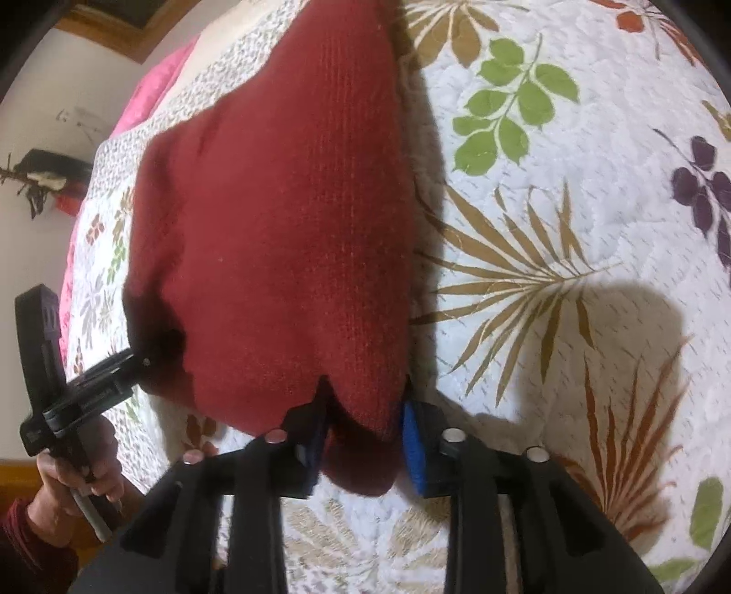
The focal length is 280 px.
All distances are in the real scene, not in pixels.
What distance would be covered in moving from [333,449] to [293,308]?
0.195ft

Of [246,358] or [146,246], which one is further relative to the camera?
[146,246]

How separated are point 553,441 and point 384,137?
0.136 metres

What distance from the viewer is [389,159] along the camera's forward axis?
0.308ft

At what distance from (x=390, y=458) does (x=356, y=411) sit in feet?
0.081

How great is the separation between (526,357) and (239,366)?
0.132 meters

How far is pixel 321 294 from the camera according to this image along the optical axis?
9.7 centimetres

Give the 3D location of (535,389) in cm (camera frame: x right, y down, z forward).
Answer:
(6.6, 3.0, 9.2)

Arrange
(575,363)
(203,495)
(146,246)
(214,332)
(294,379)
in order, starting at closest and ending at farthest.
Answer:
(203,495) → (575,363) → (294,379) → (214,332) → (146,246)

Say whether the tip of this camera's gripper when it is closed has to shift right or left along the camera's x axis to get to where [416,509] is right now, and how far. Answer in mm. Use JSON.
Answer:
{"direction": "right", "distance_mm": 22}

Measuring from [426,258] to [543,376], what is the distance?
0.069 metres

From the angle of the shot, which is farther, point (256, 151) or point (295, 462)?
point (256, 151)

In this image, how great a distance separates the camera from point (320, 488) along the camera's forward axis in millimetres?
129

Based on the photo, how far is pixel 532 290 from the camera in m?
0.096

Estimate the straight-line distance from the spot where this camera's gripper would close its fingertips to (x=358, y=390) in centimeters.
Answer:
3.5

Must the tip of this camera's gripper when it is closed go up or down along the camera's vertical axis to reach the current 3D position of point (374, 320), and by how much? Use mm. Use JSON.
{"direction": "up", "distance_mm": 33}

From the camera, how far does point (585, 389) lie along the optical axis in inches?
3.25

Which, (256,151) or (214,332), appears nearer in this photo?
(256,151)

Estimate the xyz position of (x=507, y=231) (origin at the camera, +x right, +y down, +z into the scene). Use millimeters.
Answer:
(58, -33, 102)

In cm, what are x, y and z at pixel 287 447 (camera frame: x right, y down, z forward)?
(-2.3, 4.0, 7.4)

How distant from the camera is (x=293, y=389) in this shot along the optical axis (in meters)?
0.116

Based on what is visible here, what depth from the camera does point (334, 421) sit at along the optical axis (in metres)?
0.101

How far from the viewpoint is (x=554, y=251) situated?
0.302 ft

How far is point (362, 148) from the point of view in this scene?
0.292 ft

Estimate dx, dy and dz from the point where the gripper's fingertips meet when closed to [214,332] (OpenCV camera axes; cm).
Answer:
(-8.5, -2.5, 1.1)

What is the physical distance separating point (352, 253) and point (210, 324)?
10.1 cm

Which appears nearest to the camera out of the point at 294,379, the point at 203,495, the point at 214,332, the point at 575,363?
the point at 203,495
